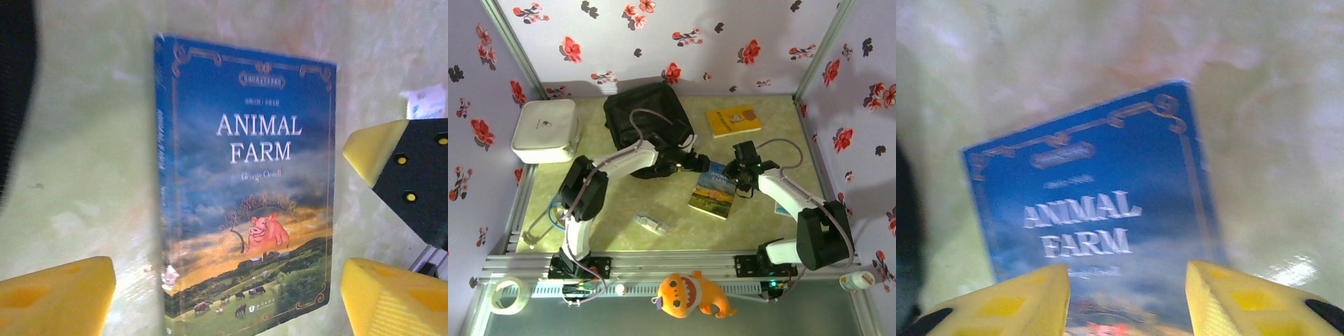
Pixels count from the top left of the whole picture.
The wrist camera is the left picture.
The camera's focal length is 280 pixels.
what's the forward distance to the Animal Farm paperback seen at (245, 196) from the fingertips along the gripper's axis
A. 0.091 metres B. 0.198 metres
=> A.
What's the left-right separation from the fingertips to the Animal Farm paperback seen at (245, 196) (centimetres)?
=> 1.2 centimetres to the right
